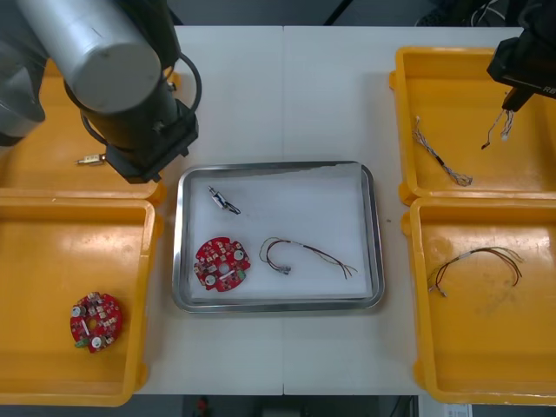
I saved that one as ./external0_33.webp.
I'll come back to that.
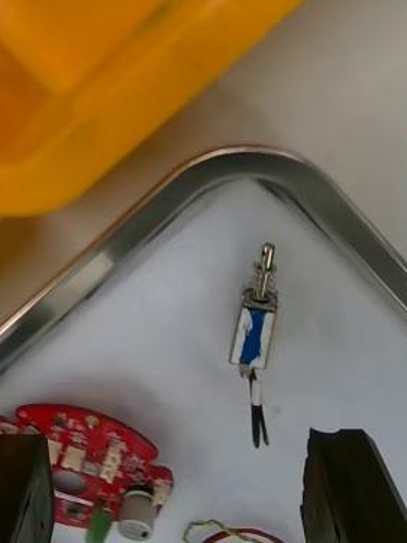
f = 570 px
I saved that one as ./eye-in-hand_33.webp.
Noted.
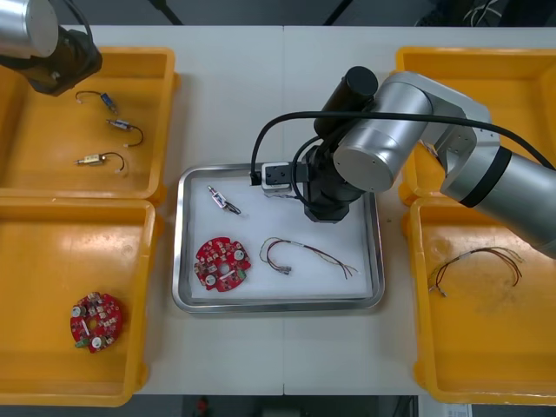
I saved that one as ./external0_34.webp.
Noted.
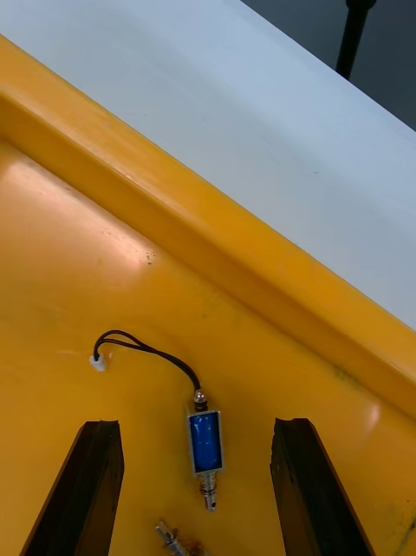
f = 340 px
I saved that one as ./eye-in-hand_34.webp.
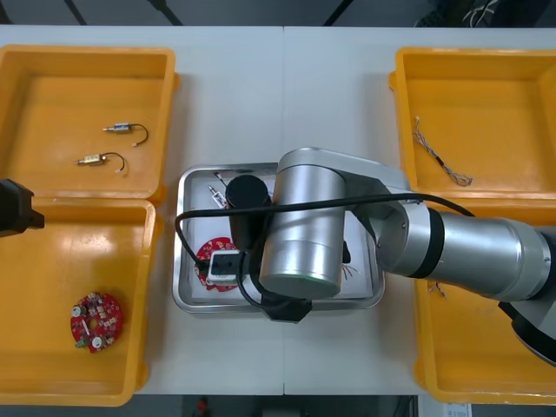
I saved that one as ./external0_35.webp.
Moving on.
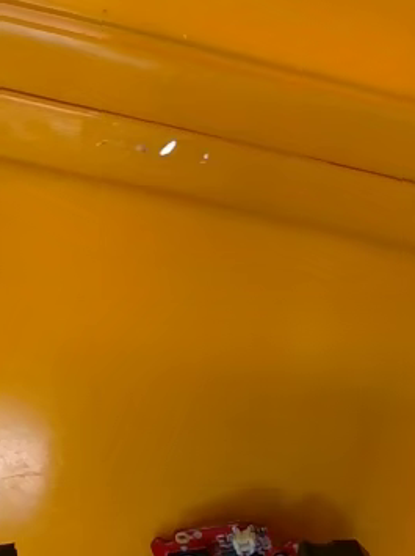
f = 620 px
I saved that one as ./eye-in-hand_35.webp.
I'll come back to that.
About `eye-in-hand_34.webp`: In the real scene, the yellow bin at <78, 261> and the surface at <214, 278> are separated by 2.6 inches, point to point.
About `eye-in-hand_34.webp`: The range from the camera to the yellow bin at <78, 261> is 6.5 inches.
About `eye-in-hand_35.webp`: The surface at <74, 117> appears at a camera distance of 5.5 inches.
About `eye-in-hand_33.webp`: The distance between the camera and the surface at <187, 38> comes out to 5.3 inches.
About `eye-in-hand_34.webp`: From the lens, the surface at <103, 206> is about 6.5 inches away.
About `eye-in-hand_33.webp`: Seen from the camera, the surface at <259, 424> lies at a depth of 10.9 inches.
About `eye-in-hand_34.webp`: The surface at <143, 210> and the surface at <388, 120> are 6.3 inches apart.
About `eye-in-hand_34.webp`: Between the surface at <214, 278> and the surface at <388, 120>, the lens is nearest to the surface at <214, 278>.
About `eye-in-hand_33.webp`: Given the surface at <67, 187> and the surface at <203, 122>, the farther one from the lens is the surface at <203, 122>.
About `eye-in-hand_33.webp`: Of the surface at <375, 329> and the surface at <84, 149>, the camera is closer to the surface at <84, 149>.
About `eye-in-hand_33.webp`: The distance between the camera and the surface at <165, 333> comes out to 10.0 inches.
